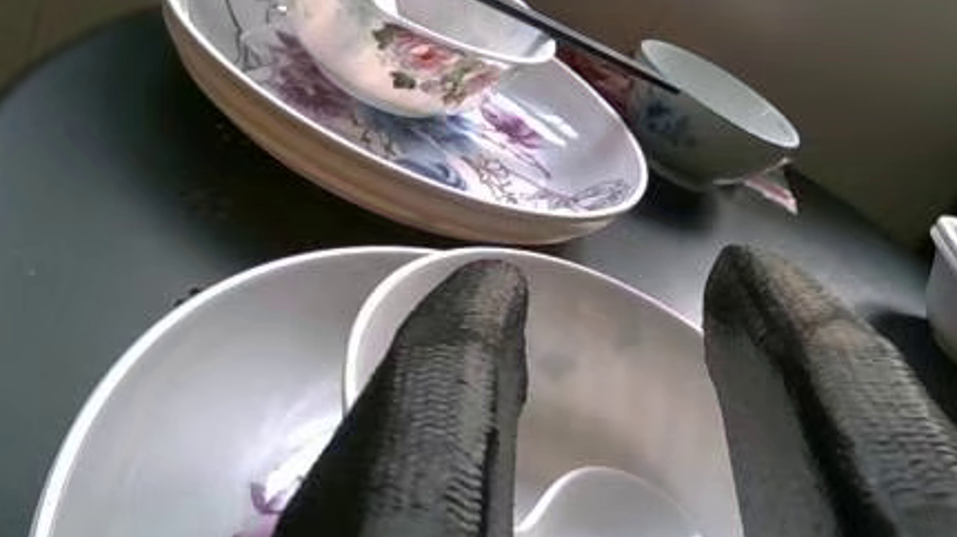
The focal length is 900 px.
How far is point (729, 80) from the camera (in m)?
0.571
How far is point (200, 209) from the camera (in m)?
0.284
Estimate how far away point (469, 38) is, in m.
0.425
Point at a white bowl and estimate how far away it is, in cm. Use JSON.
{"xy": [709, 134], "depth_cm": 48.3}
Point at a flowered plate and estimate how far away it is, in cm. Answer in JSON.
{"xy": [538, 167], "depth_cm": 42.2}
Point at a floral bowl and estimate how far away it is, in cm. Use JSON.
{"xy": [414, 49], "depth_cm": 35.0}
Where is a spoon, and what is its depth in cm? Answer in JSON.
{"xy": [602, 518], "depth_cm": 23.0}
